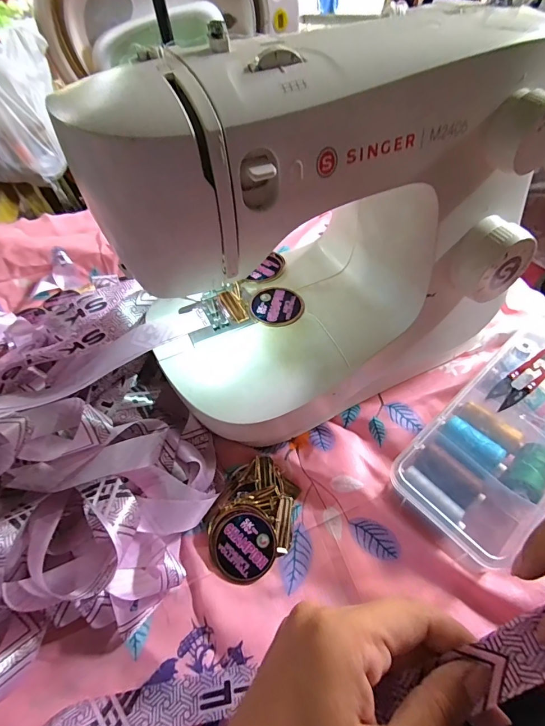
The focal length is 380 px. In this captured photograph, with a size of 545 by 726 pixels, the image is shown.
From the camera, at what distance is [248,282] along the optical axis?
1.268 ft

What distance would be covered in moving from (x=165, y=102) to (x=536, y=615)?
0.934ft

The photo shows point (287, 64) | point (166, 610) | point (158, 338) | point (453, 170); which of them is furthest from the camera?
point (158, 338)

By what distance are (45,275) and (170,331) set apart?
0.299m

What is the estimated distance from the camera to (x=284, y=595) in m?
0.293

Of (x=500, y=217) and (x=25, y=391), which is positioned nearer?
(x=500, y=217)

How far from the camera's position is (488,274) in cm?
30.4

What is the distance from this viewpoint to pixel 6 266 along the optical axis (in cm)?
53.1

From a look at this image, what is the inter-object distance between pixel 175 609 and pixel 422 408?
27.7cm

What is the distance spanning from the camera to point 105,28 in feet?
4.174

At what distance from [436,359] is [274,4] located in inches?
60.89

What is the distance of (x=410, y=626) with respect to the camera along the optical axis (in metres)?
0.152

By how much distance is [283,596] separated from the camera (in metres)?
0.293

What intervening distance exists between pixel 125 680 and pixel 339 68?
0.409 m

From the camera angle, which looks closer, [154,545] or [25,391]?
[154,545]

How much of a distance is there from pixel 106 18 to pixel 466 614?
178.5cm

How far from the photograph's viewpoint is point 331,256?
1.280ft

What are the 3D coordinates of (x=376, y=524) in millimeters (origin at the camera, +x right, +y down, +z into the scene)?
(86, 134, 313)

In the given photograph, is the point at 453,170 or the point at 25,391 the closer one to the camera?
the point at 453,170

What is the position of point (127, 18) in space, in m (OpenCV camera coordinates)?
(-0.482, -1.145, 1.276)

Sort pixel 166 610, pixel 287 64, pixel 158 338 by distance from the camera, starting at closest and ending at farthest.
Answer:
pixel 287 64
pixel 166 610
pixel 158 338

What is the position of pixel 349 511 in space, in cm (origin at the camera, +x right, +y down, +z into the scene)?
(6.6, 12.6, 32.0)

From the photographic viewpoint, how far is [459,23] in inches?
9.25
